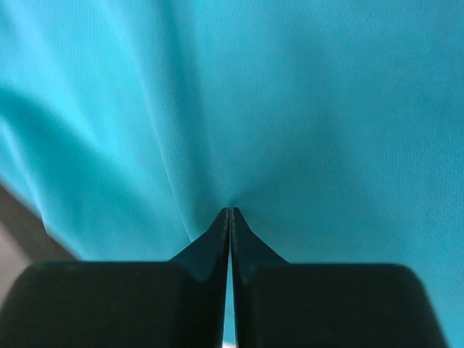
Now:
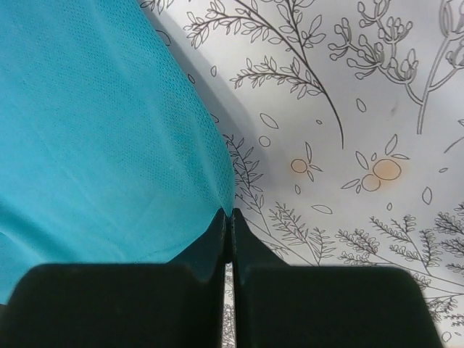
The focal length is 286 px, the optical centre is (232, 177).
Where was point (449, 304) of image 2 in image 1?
out of view
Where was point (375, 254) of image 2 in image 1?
out of view
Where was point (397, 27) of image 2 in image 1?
out of view
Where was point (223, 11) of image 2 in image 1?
out of view
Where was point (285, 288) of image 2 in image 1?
on the gripper
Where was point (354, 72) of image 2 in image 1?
out of view
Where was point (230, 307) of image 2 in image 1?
moved
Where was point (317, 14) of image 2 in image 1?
out of view
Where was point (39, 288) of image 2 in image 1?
on the gripper
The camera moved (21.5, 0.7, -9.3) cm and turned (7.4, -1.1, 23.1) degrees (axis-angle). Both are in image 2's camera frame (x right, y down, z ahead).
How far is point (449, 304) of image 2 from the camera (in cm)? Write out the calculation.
Same point in image 1: out of view, so can't triangulate
Estimated depth ≈ 16.6 cm
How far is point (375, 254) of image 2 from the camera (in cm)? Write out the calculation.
Same point in image 1: out of view, so can't triangulate
Estimated depth ≈ 16.3 cm
